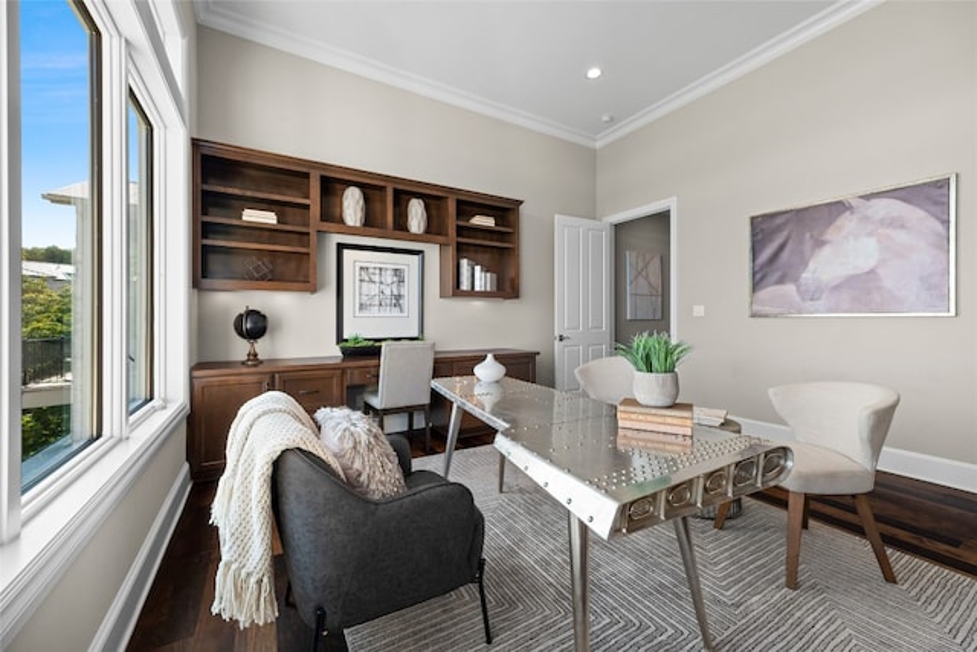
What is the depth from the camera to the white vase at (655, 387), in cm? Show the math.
Opposite edges: (631, 389), (679, 389)
Actual span parallel to the image plane: about 16.5 cm
Span in the image = 679 - 631 = 48 px
Focal length: about 400 px
Depth = focal length * actual span / span in the image = 400 * 16.5 / 48 = 137.5 cm
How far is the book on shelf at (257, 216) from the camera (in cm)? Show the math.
Opposite edges: (241, 214), (277, 218)
Actual span parallel to the image plane: about 28.9 cm
Span in the image = sqrt((277 - 241)^2 + (218 - 214)^2) = 36 px
Depth = focal length * actual span / span in the image = 400 * 28.9 / 36 = 321.1 cm
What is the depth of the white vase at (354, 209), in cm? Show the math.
Opposite edges: (353, 185), (353, 227)
Actual span parallel to the image plane: about 36.4 cm
Span in the image = 227 - 185 = 42 px
Depth = focal length * actual span / span in the image = 400 * 36.4 / 42 = 346.7 cm
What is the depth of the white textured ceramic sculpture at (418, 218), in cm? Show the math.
Opposite edges: (417, 197), (417, 234)
Actual span parallel to the image plane: about 34.6 cm
Span in the image = 234 - 197 = 37 px
Depth = focal length * actual span / span in the image = 400 * 34.6 / 37 = 374.1 cm
